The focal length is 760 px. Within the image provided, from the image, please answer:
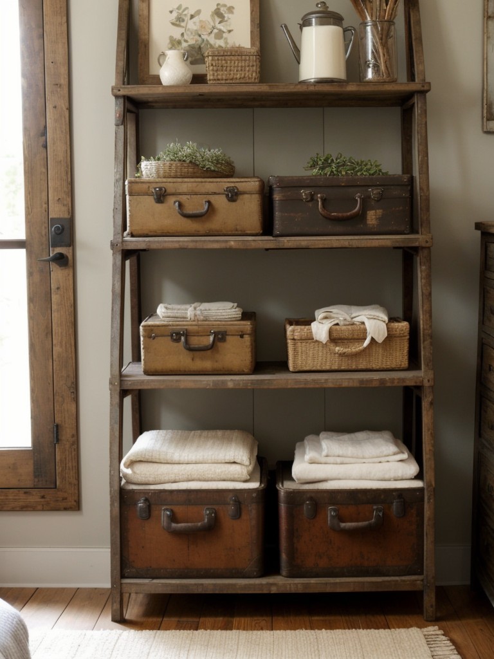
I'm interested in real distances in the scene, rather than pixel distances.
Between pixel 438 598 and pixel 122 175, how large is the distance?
1.78 m

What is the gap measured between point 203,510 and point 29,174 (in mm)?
1300

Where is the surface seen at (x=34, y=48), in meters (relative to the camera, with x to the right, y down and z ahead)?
(-0.73, -0.96, 2.61)

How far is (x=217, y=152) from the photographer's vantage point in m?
2.42

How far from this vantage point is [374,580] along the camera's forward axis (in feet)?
7.90

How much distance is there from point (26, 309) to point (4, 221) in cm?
32

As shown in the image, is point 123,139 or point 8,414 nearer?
point 123,139

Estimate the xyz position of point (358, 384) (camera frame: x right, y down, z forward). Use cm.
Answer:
(34, 17, 236)

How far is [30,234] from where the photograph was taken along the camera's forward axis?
2.69m

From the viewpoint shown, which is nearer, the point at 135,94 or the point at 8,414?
the point at 135,94

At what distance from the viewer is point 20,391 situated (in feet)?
9.05

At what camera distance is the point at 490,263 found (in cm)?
250

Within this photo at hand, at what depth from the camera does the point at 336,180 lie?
2.35 metres

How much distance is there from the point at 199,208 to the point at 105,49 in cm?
73

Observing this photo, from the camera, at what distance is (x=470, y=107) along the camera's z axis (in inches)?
103

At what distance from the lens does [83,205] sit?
2682mm

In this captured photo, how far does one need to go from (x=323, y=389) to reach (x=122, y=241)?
0.92m

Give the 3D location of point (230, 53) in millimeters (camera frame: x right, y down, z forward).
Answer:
(-51, -851, 2348)

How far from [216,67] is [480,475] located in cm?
162

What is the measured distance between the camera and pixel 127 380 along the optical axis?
2375mm
